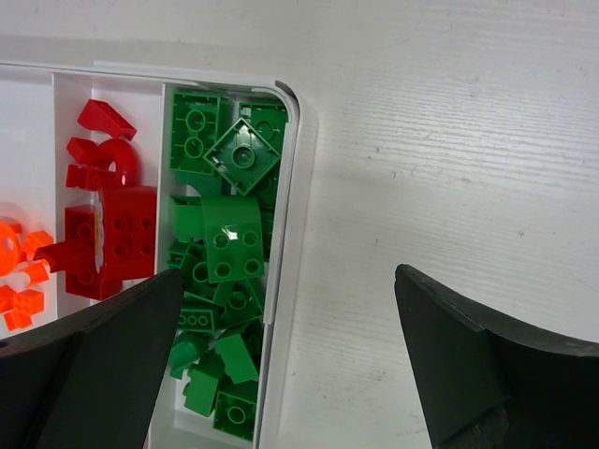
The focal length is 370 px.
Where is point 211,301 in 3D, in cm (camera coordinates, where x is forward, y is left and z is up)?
(22.1, 5.3, -4.5)

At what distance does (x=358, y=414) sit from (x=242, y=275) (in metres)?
0.143

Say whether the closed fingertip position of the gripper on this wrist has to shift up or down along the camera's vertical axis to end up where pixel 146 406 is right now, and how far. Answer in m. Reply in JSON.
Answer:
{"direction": "down", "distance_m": 0.037}

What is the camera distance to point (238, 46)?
0.242 meters

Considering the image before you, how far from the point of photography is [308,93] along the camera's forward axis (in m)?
0.237

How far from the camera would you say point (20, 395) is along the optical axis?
0.064 m

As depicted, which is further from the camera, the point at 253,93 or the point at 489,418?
the point at 253,93

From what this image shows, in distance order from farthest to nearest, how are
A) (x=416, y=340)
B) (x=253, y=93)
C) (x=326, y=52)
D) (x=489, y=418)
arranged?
(x=326, y=52), (x=253, y=93), (x=416, y=340), (x=489, y=418)

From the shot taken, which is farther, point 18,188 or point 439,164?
point 18,188

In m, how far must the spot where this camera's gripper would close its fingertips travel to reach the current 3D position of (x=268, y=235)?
0.072

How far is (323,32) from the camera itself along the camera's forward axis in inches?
9.03

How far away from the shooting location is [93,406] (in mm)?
86

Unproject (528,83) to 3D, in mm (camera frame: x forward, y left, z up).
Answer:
(210, -131, 83)

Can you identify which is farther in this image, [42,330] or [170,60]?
[170,60]

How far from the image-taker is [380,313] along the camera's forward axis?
25.0cm

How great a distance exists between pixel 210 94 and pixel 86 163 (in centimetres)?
10.3

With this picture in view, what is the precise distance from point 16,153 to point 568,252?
1.298ft

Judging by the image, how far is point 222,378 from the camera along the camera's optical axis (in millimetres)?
244

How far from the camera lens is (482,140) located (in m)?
0.220

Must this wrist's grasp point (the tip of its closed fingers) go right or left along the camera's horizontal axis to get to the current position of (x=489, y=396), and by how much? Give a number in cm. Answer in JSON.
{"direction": "right", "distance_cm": 4.4}

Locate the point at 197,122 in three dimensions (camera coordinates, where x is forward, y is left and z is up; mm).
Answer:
(229, 65, 65)

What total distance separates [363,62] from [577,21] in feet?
0.382

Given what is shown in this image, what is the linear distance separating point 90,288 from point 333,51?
0.233 metres

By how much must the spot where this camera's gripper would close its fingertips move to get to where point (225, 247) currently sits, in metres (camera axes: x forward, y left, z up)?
(0.050, 0.036, 0.008)

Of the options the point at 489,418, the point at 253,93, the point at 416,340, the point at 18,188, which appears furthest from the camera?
the point at 18,188

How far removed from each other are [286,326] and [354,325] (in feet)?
0.155

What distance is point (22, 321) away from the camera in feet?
1.004
